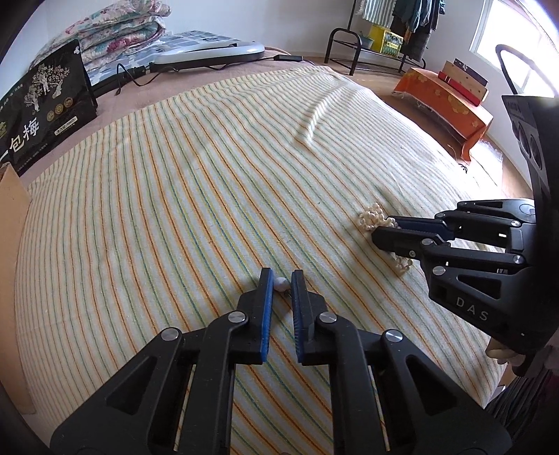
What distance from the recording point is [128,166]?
0.159 metres

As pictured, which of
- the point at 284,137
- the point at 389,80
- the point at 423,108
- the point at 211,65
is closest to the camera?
the point at 284,137

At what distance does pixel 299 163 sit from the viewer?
180 millimetres

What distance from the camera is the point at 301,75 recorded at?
12.46 inches

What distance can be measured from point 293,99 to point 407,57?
105.00 inches

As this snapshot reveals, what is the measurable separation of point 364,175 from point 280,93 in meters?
0.163

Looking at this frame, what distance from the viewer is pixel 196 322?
0.339 ft

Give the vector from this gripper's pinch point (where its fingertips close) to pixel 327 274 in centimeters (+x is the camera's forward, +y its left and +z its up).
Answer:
(-0.1, -2.9, 0.1)

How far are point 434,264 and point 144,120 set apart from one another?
30.6 centimetres

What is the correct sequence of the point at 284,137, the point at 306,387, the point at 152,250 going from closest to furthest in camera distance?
the point at 306,387 → the point at 152,250 → the point at 284,137

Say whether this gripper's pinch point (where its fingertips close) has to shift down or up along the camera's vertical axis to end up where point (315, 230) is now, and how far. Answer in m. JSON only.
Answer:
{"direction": "up", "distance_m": 0.029}

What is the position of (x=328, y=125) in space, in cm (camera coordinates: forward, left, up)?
(22.3, -5.4, 10.8)

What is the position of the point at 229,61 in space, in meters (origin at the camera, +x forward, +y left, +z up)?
(0.317, 0.096, 0.299)

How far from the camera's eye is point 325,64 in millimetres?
1467

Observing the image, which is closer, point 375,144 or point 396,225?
point 396,225

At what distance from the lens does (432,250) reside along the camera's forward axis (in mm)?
100

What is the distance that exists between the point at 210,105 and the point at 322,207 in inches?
7.21

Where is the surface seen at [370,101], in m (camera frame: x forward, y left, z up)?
(0.289, -0.145, 0.193)

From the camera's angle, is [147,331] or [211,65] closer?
[147,331]

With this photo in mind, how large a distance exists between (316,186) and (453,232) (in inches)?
4.44

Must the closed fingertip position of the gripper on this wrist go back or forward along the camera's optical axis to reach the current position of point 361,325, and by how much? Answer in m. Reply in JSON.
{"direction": "back", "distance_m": 0.018}

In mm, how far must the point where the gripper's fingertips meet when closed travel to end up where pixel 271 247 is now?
19

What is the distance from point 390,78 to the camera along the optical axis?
1.666 meters

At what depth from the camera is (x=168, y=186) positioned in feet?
0.492

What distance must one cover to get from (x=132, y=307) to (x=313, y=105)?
27.7 cm

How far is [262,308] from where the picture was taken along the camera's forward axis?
8.6 centimetres

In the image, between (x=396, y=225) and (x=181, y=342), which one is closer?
(x=181, y=342)
